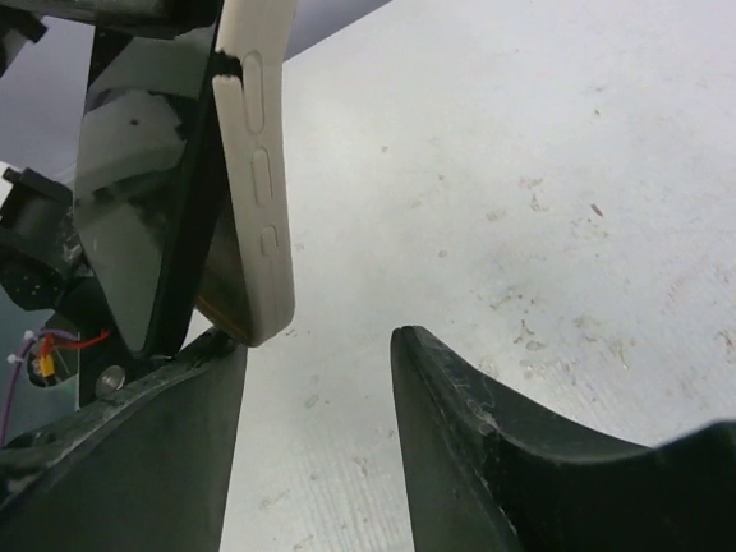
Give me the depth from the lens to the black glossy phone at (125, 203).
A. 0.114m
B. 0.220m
A.
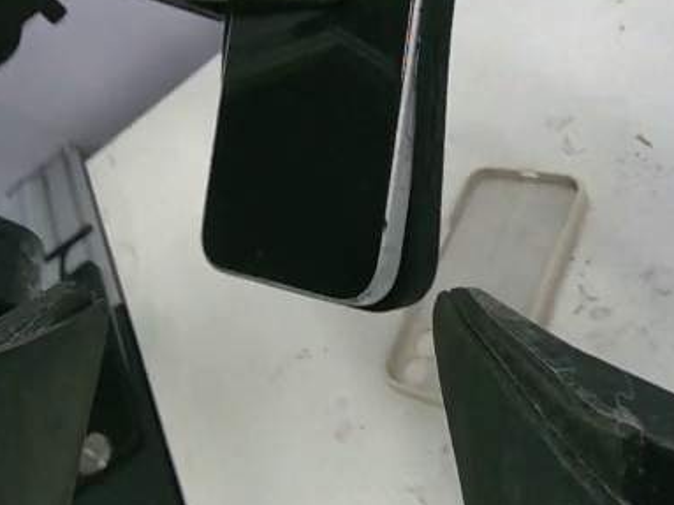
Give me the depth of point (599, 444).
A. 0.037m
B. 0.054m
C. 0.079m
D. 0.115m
C.
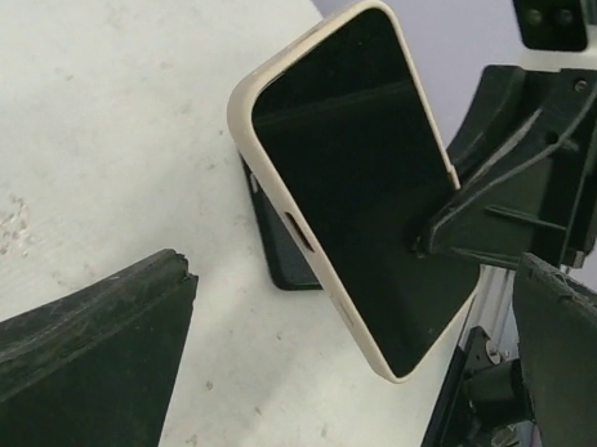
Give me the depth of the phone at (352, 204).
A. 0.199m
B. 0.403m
A.
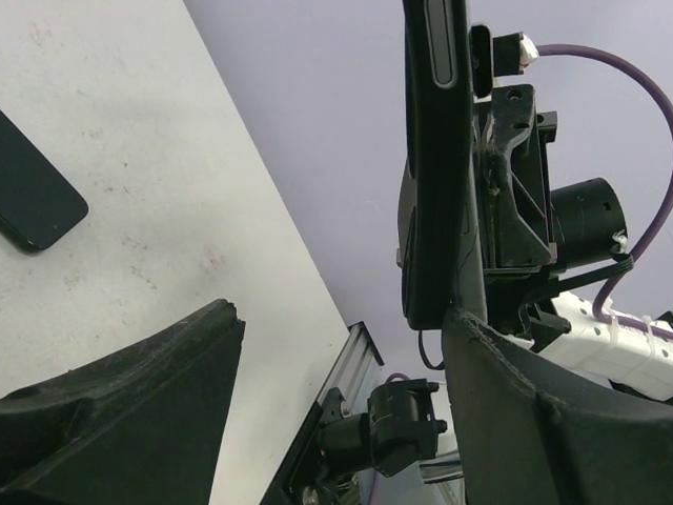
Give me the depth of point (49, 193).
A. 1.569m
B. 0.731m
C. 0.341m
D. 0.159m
C.
